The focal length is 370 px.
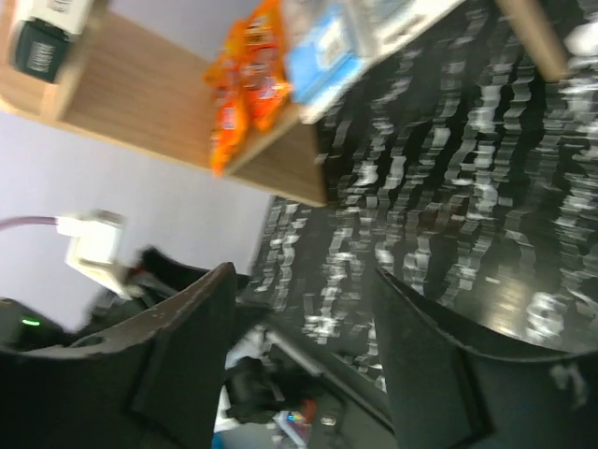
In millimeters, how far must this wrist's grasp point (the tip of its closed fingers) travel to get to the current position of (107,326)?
240

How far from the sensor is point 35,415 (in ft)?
0.149

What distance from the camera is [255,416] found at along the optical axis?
0.529 meters

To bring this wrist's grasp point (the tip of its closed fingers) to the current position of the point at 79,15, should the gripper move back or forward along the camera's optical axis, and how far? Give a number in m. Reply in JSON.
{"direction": "forward", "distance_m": 0.120}

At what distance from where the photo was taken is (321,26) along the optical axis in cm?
36.5

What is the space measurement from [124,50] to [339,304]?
1.571ft

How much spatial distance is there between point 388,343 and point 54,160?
653 millimetres

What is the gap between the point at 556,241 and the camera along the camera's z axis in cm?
39.0

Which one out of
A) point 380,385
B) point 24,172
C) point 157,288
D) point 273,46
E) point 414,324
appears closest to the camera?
point 414,324

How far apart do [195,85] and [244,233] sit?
0.374 metres

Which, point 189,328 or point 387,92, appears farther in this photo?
point 387,92

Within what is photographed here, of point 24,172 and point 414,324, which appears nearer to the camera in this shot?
point 414,324

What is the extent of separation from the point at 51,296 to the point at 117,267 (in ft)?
1.414

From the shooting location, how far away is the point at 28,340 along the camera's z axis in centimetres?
26.1

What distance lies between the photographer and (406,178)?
0.544 metres

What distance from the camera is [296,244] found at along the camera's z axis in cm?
70.0

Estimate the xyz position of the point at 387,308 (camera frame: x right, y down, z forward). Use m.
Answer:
(0.026, 0.025, 0.113)

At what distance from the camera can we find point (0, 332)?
250mm

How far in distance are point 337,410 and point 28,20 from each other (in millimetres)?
578

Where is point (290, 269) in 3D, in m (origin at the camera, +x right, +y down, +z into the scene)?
(-0.024, 0.079, 0.701)

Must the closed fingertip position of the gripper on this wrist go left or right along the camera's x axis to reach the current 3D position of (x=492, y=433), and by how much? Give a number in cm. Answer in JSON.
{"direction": "right", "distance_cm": 3.1}

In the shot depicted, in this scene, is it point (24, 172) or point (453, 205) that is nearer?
point (453, 205)

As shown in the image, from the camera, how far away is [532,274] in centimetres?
40.2

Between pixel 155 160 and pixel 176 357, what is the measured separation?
2.175 ft

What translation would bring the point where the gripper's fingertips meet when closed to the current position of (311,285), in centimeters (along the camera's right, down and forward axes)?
(1.8, 8.2, 50.1)

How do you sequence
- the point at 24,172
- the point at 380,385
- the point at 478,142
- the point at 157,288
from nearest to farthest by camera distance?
1. the point at 157,288
2. the point at 478,142
3. the point at 380,385
4. the point at 24,172

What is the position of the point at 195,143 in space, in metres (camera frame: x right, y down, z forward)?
(-0.148, -0.117, 0.504)
